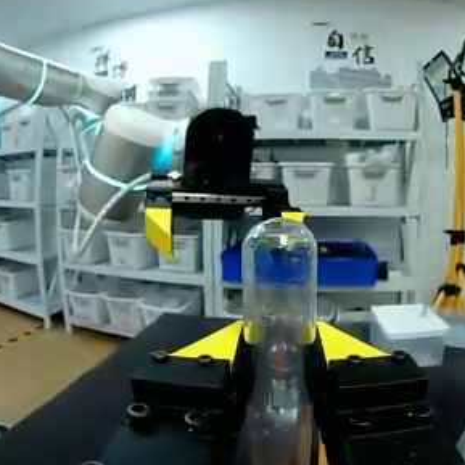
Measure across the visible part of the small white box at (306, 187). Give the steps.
Actual span ≈ 23.7 cm
Endpoints: (306, 161), (306, 205)
Span in the image = 205 − 161 = 44 px
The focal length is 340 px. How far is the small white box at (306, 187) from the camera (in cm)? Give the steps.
Depth = focal length × actual span / span in the image = 340 × 23.7 / 44 = 183.1 cm
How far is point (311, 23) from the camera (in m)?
2.33
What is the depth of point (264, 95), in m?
1.93
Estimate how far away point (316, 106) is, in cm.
186.2
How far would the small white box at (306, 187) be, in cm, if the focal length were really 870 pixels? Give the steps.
Depth = focal length × actual span / span in the image = 870 × 23.7 / 44 = 468.6 cm
